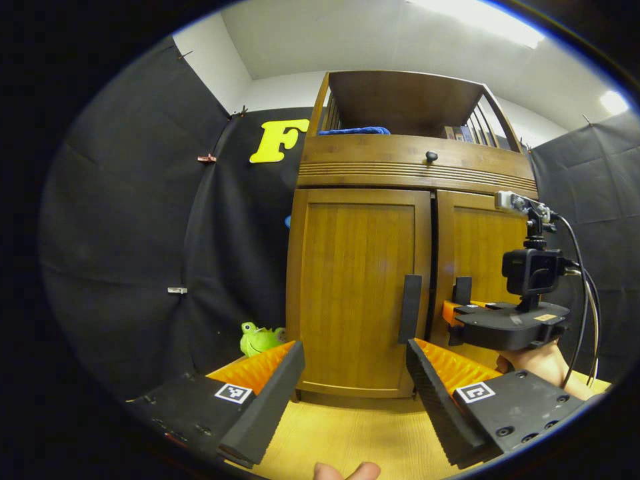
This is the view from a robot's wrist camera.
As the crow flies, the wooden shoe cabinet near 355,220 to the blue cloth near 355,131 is 11.4 in.
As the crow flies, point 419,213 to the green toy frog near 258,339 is 21.7 in.
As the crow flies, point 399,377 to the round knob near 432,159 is 21.5 in.
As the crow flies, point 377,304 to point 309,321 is 5.7 in.
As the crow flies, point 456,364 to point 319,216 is 14.9 in.
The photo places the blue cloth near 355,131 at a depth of 19.1 in.
